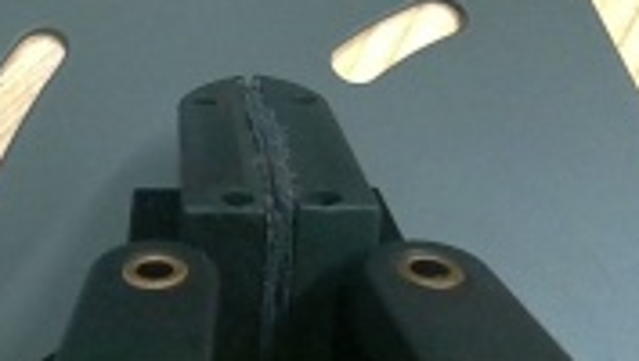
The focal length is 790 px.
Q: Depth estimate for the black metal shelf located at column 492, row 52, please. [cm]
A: 13.2 centimetres
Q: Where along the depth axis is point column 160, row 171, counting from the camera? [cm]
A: 11.2 centimetres
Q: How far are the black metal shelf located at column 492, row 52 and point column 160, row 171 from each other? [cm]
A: 5.8 centimetres
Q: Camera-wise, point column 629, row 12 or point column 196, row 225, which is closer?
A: point column 196, row 225
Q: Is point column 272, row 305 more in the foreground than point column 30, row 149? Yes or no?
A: yes
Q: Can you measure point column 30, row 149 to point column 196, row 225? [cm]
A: 5.0 centimetres
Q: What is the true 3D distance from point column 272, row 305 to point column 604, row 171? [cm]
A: 6.9 centimetres
